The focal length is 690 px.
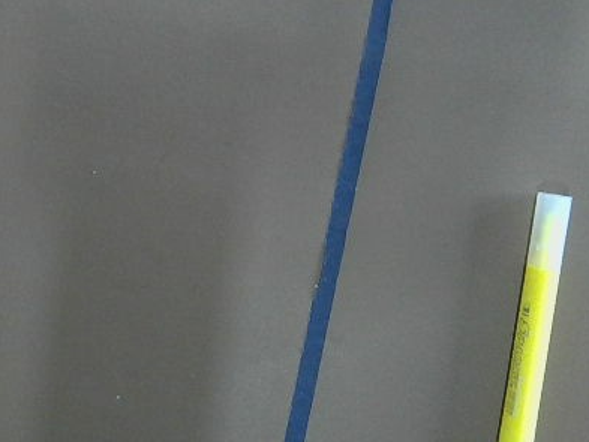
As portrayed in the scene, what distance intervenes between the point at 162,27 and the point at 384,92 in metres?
0.12

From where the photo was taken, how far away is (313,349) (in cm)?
35.6

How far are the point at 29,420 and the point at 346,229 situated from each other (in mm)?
193

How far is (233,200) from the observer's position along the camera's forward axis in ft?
1.14

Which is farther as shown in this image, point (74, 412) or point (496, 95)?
point (74, 412)

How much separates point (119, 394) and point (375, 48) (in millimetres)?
219

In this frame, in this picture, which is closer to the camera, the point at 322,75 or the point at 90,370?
the point at 322,75

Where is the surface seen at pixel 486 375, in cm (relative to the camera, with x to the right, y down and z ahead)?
(9.4, 7.6, 35.5)

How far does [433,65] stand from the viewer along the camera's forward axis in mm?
336

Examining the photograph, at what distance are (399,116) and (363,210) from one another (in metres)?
0.05

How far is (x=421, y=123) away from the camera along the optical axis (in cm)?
33.9

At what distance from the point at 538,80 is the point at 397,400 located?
0.565ft

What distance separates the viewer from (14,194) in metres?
0.35

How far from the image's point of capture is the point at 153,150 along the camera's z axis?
345 millimetres

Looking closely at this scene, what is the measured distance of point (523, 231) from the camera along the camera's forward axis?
34.5cm

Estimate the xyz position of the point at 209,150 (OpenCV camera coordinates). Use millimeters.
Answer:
(-43, -35, 344)

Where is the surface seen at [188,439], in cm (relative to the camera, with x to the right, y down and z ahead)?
(-5.5, 11.2, 36.4)

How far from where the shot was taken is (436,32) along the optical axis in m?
0.33

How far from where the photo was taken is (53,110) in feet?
1.13

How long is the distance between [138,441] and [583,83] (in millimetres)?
285

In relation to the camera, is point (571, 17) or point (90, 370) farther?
point (90, 370)
